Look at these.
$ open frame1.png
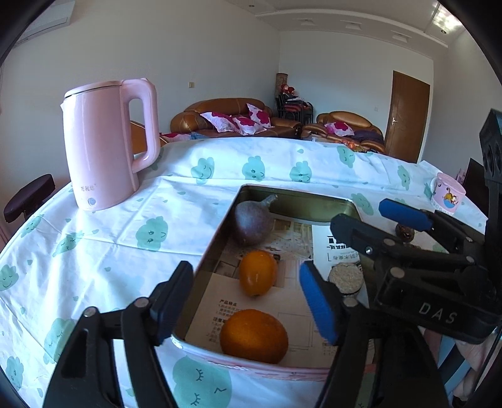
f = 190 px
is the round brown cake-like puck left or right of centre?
right

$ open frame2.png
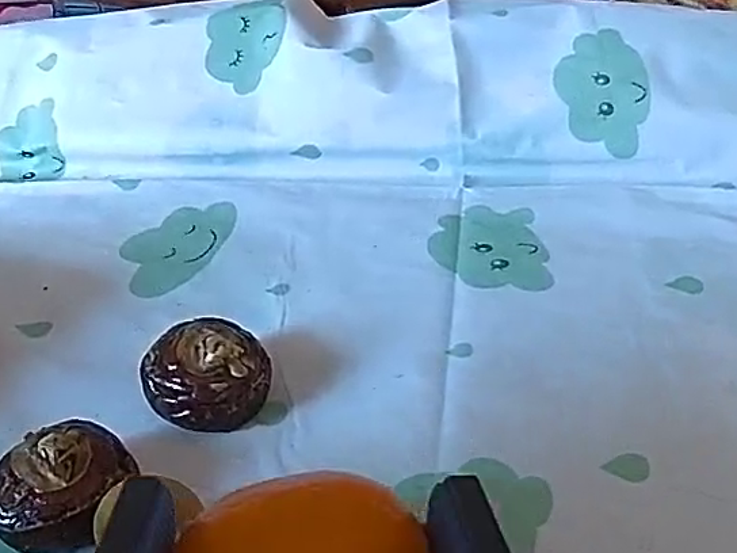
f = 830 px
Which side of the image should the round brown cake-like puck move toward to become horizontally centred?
right

